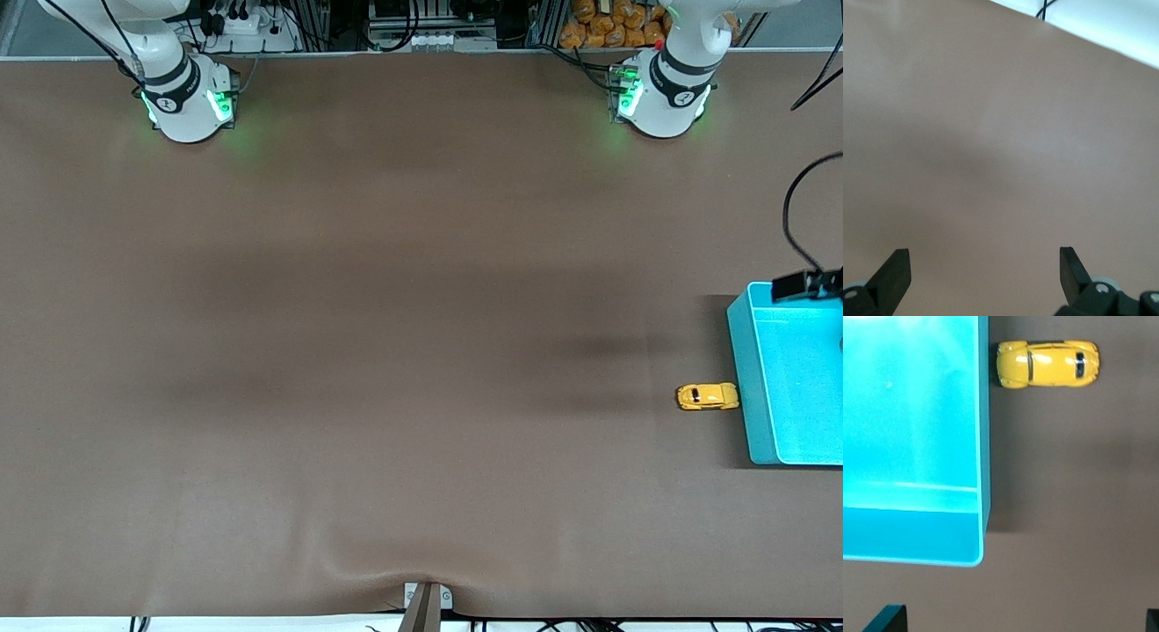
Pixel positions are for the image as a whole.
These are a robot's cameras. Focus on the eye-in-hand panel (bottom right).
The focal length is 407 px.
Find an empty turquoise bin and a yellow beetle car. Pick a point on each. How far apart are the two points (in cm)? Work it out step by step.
Empty turquoise bin: at (981, 432), depth ≈ 38.0 cm
Yellow beetle car: at (1046, 365), depth ≈ 40.9 cm
Difference in the image plane ≈ 9.3 cm
Depth difference = 40.9 - 38.0 = 2.9 cm
Total distance = sqrt(difference in the image plane^2 + depth difference^2) = sqrt(9.3^2 + 2.9^2) = 9.7 cm
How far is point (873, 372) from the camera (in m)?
0.44
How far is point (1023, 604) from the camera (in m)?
0.55
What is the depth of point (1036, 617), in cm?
55.4
